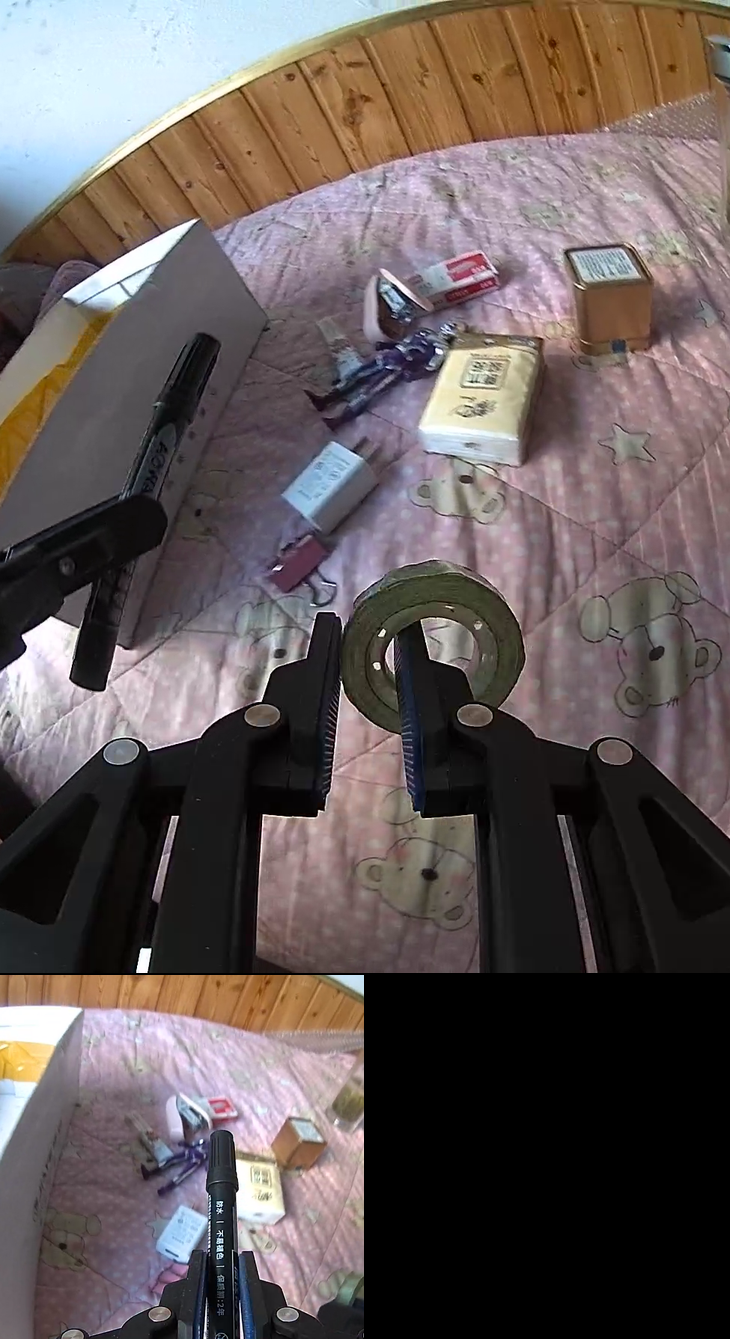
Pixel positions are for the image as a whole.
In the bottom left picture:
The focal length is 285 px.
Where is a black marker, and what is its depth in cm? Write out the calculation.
Position in the image: (221, 1230)
Endpoints: (208, 1270), (237, 1270)
Size in pixels = 237 - 208 = 29 px
Physical size: about 1.2 cm
Depth = focal length * physical size / size in pixels = 285 * 1.2 / 29 = 11.8 cm
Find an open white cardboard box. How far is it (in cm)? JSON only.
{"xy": [5, 1176], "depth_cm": 11.3}
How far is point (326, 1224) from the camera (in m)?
0.32
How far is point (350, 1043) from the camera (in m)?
0.70
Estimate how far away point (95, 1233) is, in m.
0.23
